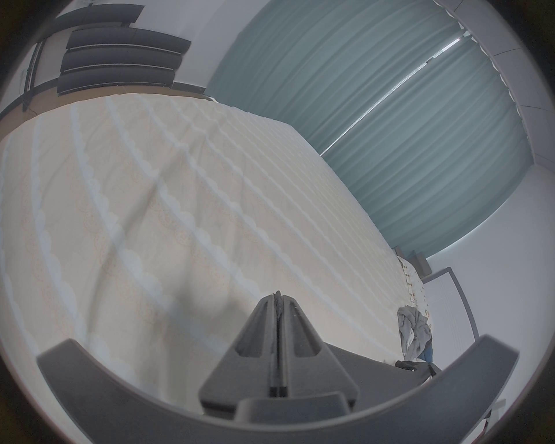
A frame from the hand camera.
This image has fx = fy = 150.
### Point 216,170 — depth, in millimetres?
246 mm

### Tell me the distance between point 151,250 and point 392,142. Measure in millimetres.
1601 mm

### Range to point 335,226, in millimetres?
455 mm

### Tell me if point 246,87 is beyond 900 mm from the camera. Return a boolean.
True

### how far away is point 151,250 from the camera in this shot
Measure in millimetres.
121 mm

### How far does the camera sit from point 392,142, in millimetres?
1003 mm

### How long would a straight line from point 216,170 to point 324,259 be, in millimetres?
279 mm

